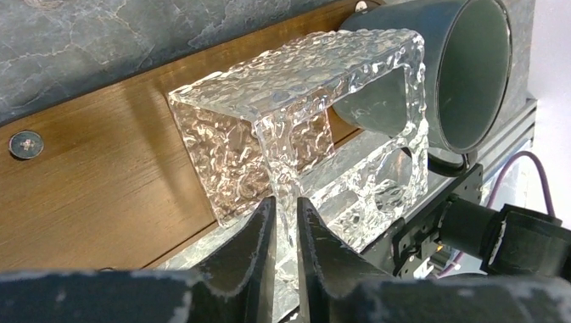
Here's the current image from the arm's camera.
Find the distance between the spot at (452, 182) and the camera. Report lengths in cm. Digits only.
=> 47.8
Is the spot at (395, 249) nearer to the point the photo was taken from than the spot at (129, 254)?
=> No.
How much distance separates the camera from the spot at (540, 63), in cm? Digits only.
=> 57.5
